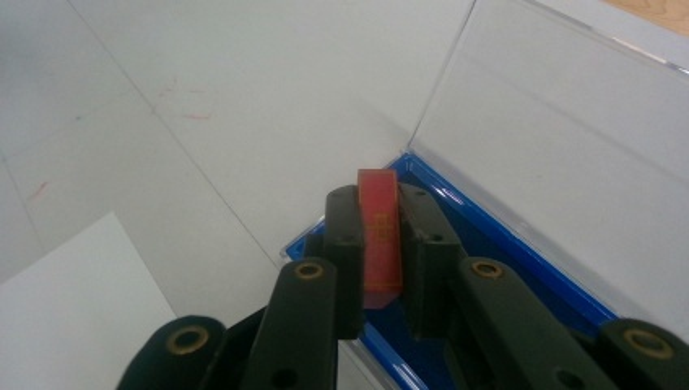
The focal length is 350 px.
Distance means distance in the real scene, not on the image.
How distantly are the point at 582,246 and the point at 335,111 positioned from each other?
155mm

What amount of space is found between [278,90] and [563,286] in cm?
19.6

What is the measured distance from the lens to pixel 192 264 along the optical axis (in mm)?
181

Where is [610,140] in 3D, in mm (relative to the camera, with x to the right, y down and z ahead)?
(152, -31, 200)

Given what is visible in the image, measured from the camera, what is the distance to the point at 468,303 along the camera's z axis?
0.209 ft

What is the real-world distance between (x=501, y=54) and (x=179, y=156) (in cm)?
22.1

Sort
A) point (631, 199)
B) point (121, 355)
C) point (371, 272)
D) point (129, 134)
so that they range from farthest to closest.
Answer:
point (129, 134) > point (631, 199) > point (121, 355) > point (371, 272)

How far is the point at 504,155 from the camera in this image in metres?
0.20

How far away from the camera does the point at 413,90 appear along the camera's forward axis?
9.04 inches

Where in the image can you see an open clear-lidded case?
(520, 268)

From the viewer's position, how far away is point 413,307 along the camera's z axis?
0.08 meters

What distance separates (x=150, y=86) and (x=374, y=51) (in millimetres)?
161

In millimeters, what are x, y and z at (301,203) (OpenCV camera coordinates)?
(-23, 5, 194)

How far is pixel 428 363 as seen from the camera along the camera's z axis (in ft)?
0.45

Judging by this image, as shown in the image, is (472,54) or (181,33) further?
(181,33)

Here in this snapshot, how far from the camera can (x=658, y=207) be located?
179mm

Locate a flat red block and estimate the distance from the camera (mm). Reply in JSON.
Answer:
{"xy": [379, 236], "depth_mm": 93}

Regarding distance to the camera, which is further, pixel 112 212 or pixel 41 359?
pixel 112 212

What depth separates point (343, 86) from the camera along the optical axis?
9.25 inches
